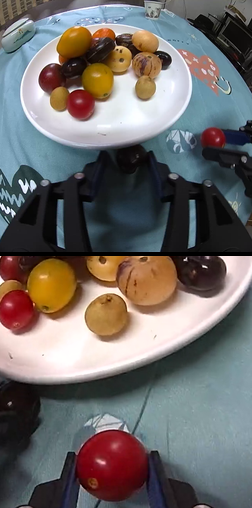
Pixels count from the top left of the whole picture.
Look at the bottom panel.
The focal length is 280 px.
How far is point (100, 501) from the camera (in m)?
0.143
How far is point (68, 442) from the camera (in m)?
0.164
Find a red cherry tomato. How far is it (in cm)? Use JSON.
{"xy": [112, 474], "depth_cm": 10.2}
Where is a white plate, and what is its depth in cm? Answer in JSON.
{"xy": [68, 361], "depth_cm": 18.4}
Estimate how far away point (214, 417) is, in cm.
14.8
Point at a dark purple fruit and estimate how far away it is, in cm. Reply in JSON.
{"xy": [7, 398], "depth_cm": 16.7}
